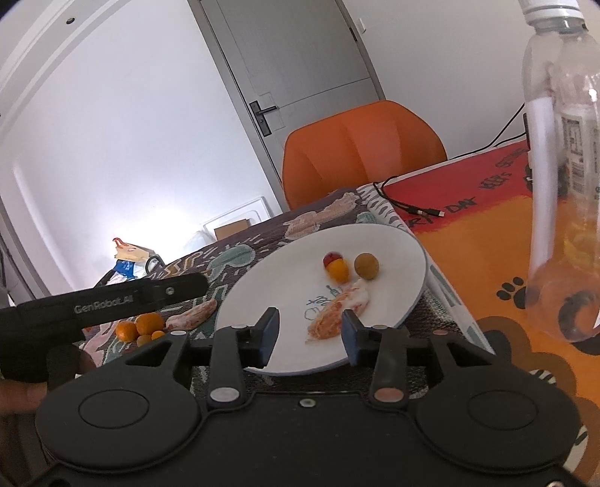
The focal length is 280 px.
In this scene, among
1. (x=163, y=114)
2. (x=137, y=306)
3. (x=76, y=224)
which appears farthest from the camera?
(x=76, y=224)

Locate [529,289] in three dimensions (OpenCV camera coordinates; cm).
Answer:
(17.7, 3.4, 17.0)

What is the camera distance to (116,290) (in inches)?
4.75

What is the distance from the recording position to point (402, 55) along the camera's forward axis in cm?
102.9

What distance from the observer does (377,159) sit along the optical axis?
0.777 metres

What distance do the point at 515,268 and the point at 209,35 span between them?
1.894 meters

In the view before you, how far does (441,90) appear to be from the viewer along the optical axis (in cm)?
89.0

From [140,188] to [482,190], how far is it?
1.990 m

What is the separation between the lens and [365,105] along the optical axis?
0.779 m

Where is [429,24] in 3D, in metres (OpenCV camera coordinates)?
(0.438, -0.800, 0.692)

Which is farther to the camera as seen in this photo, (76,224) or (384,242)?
(76,224)

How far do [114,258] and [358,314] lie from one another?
2.155 m

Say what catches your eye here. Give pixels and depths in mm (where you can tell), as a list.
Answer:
- yellow-green fruit (366, 265): 267 mm
- small orange fruit (337, 270): 283 mm
- peeled segment (336, 312)
- oranges (149, 323): 338 mm

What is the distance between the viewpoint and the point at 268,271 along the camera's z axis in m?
0.324

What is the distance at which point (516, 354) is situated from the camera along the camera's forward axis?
5.78 inches

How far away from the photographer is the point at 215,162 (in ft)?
5.441

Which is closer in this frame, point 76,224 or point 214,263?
point 214,263

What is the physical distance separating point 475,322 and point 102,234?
7.925 ft
